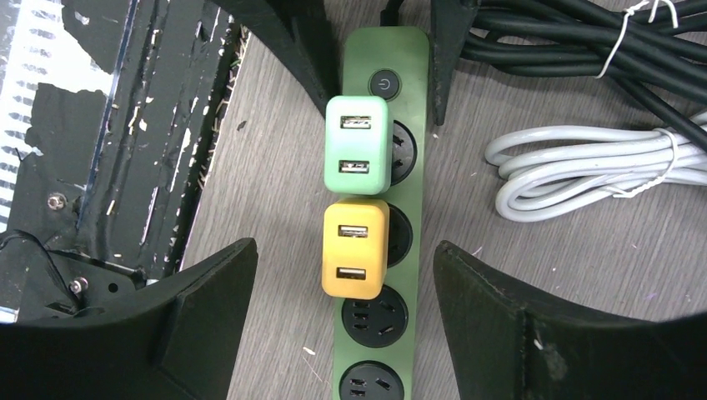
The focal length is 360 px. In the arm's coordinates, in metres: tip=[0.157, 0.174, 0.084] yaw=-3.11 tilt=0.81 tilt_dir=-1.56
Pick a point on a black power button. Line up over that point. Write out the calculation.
Black power button: at (383, 81)
Where the gripper would land: (341, 247)
Gap right in the picture ≈ 0.023 m
Gap up in the picture ≈ 0.079 m
Picture right, in the arm's axes = (cos(yaw), sin(yaw)) = (cos(-3.11), sin(-3.11)) = (-1.000, -0.032)
Picture up, in the arm's axes = (-sin(yaw), cos(yaw)) = (0.032, -1.000)
Move = gap right · picture right + gap up · picture up = 0.023 · (-1.000, -0.032) + 0.079 · (0.032, -1.000) = (-0.020, -0.080) m
Goal = tip + move = (0.157, 0.174) + (-0.020, -0.080) = (0.137, 0.094) m
Length of the move = √((-0.020)² + (-0.080)²) = 0.082 m
Lined up to begin with (within 0.02 m)? 0.082 ≥ 0.02, so no
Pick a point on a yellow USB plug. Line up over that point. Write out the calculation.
Yellow USB plug: at (354, 257)
Where the gripper would land: (341, 247)
Gap right in the picture ≈ 0.006 m
Gap up in the picture ≈ -0.004 m
Picture right, in the arm's axes = (cos(yaw), sin(yaw)) = (cos(-3.11), sin(-3.11)) = (-1.000, -0.032)
Picture up, in the arm's axes = (-sin(yaw), cos(yaw)) = (0.032, -1.000)
Move = gap right · picture right + gap up · picture up = 0.006 · (-1.000, -0.032) + (-0.004) · (0.032, -1.000) = (-0.006, 0.004) m
Goal = tip + move = (0.157, 0.174) + (-0.006, 0.004) = (0.151, 0.178) m
Length of the move = √((-0.006)² + 0.004²) = 0.007 m
Lined up to begin with (within 0.02 m)? 0.007 < 0.02, so yes
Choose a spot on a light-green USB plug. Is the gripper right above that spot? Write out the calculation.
Light-green USB plug: at (359, 120)
Where the gripper would land: (341, 247)
Gap right in the picture ≈ 0.008 m
Gap up in the picture ≈ 0.052 m
Picture right, in the arm's axes = (cos(yaw), sin(yaw)) = (cos(-3.11), sin(-3.11)) = (-1.000, -0.032)
Picture up, in the arm's axes = (-sin(yaw), cos(yaw)) = (0.032, -1.000)
Move = gap right · picture right + gap up · picture up = 0.008 · (-1.000, -0.032) + 0.052 · (0.032, -1.000) = (-0.006, -0.052) m
Goal = tip + move = (0.157, 0.174) + (-0.006, -0.052) = (0.151, 0.122) m
Length of the move = √((-0.006)² + (-0.052)²) = 0.052 m
Lined up (within 0.02 m)? 0.052 ≥ 0.02, so no
